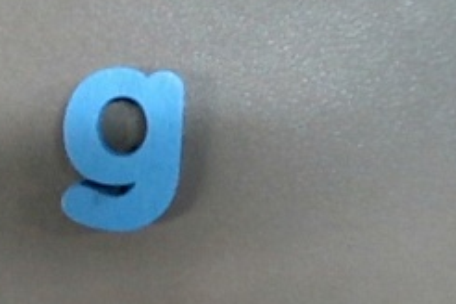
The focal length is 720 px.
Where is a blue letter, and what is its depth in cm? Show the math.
Pixel: (126, 188)
Opposite edges: (120, 231), (124, 68)
Apparent span = sqrt((124 - 120)^2 + (231 - 68)^2) = 163 px
Real span ≈ 3.2 cm
Distance = focal length * real span / apparent span = 720 * 3.2 / 163 = 14.1 cm
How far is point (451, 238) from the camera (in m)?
0.149
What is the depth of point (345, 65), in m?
0.145
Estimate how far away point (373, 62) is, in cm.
14.5
